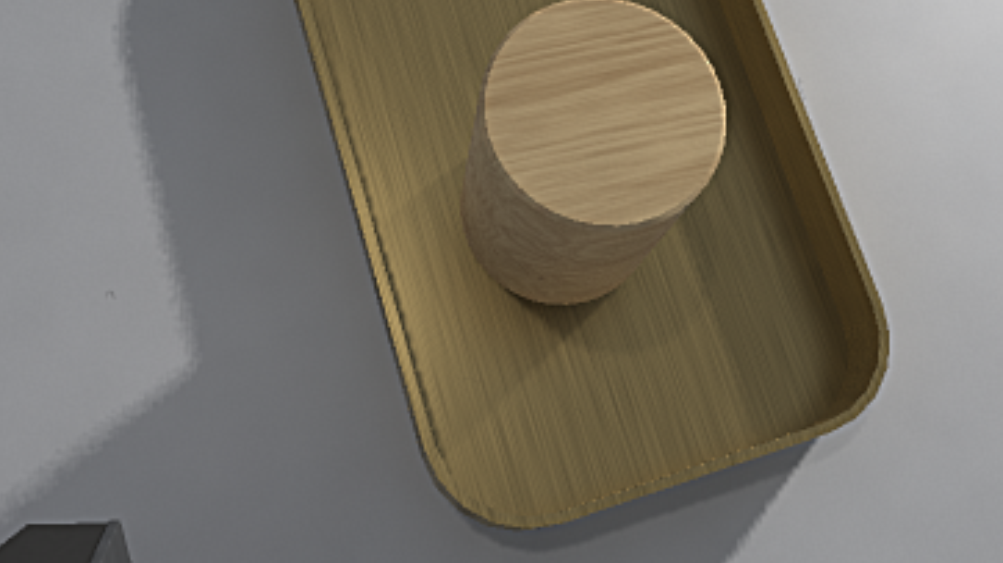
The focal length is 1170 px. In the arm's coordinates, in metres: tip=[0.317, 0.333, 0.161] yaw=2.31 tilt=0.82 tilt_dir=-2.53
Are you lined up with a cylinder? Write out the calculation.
Cylinder: pixel (586, 148)
Where the gripper would land if it went straight down: (517, 550)
Gap right in the image ≈ 0.006 m
Gap up in the image ≈ 0.070 m
Image right, in the arm's axes = (cos(yaw), sin(yaw)) = (cos(2.31), sin(2.31)) = (-0.674, 0.739)
Image up, in the arm's axes = (-sin(yaw), cos(yaw)) = (-0.739, -0.674)
Move = gap right · image right + gap up · image up = 0.006 · (-0.674, 0.739) + 0.070 · (-0.739, -0.674) = (-0.056, -0.043) m
Goal = tip + move = (0.317, 0.333) + (-0.056, -0.043) = (0.261, 0.290) m
Length of the move = √((-0.056)² + (-0.043)²) = 0.071 m
Lined up (within 0.02 m)? 0.071 ≥ 0.02, so no
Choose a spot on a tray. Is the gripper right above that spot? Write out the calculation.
Tray: pixel (408, 62)
Where the gripper would land if it went straight down: (517, 550)
Gap right in the image ≈ -0.027 m
Gap up in the image ≈ 0.115 m
Image right, in the arm's axes = (cos(yaw), sin(yaw)) = (cos(2.31), sin(2.31)) = (-0.674, 0.739)
Image up, in the arm's axes = (-sin(yaw), cos(yaw)) = (-0.739, -0.674)
Move = gap right · image right + gap up · image up = -0.027 · (-0.674, 0.739) + 0.115 · (-0.739, -0.674) = (-0.067, -0.097) m
Goal = tip + move = (0.317, 0.333) + (-0.067, -0.097) = (0.250, 0.236) m
Length of the move = √((-0.067)² + (-0.097)²) = 0.118 m
Lined up (within 0.02 m)? 0.118 ≥ 0.02, so no
